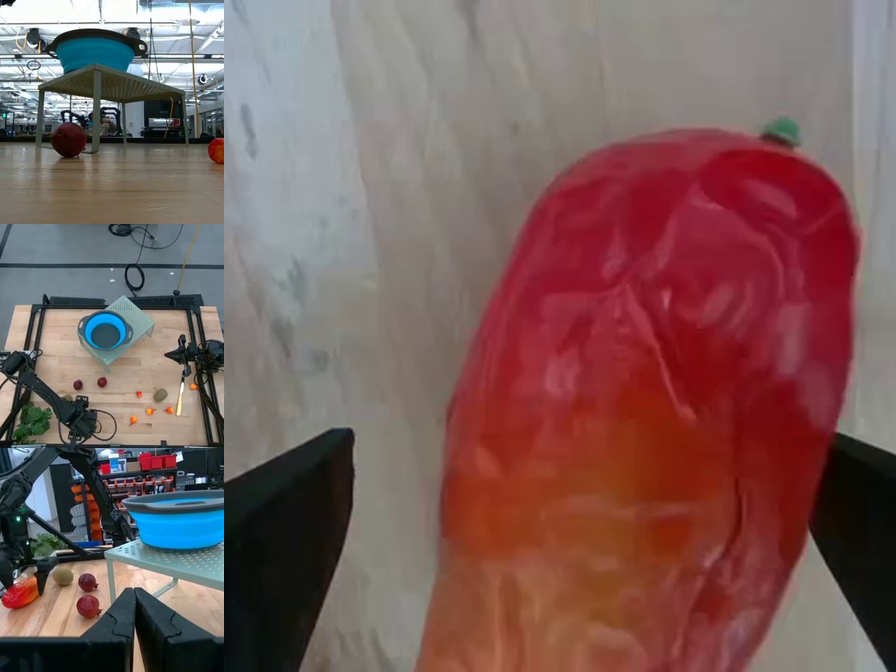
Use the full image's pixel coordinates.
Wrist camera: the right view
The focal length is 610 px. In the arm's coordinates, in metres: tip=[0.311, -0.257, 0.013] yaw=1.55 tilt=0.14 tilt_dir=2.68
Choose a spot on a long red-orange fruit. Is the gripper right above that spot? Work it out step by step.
Long red-orange fruit: pixel (661, 391)
Where the gripper would land: (570, 448)
Error right in the image: about 0.009 m
Error up in the image: about 0.018 m
Image right, in the arm's axes = (cos(yaw), sin(yaw)) = (cos(1.55), sin(1.55)) = (0.021, 1.000)
Image up, in the arm's axes = (-sin(yaw), cos(yaw)) = (-1.000, 0.021)
Move = error right * image right + error up * image up = 0.009 * (0.021, 1.000) + 0.018 * (-1.000, 0.021) = (-0.018, 0.009) m
Goal = tip + move = (0.311, -0.257) + (-0.018, 0.009) = (0.293, -0.248) m
Distance to move = sqrt((-0.018)^2 + 0.009^2) = 0.02012 m
Lined up (within 0.02 m)? 0.02012 >= 0.02, so no
